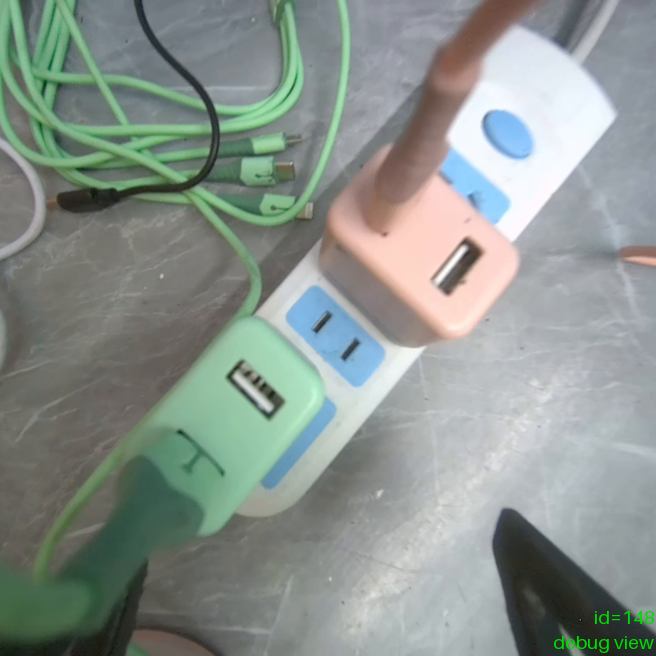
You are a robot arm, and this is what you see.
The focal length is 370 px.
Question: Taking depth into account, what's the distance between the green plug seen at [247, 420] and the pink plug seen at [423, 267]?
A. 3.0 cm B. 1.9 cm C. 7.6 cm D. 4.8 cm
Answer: D

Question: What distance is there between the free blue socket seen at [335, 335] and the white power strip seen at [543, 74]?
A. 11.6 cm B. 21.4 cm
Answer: A

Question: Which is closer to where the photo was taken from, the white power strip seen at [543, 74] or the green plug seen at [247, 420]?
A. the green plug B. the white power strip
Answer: A

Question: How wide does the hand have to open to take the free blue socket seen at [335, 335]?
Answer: 1.7 cm.

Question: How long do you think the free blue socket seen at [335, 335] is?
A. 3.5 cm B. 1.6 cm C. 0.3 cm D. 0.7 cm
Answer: A

